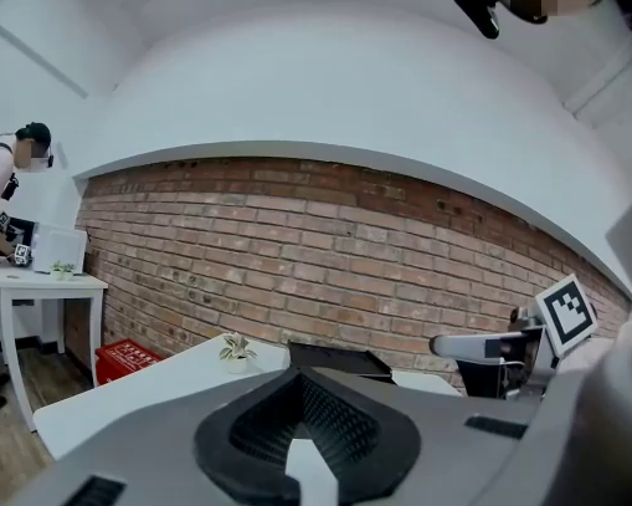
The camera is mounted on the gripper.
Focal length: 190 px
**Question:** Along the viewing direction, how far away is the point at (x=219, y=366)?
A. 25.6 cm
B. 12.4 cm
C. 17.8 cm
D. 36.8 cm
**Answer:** D.

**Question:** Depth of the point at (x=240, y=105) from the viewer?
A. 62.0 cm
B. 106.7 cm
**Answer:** A.

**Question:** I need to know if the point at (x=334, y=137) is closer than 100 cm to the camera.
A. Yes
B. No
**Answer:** A.

